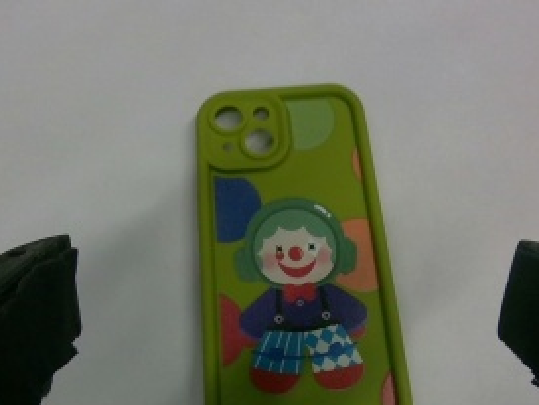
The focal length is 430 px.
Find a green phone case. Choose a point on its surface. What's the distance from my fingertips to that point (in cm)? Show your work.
Where the fingertips would meet: at (285, 266), depth ≈ 11.4 cm
Green phone case: at (308, 390), depth ≈ 15.8 cm
Ahead = object depth - fingertip depth = 15.8 - 11.4 = 4.4 cm
Right of the fingertips ≈ 1.3 cm
Down from the fingertips ≈ 4.9 cm
Total distance = √(ahead² + right² + down²) = √(4.4² + 1.3² + 4.9²) = 6.7 cm
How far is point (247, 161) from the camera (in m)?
0.18
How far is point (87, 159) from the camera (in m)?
0.20
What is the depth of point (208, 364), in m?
0.16
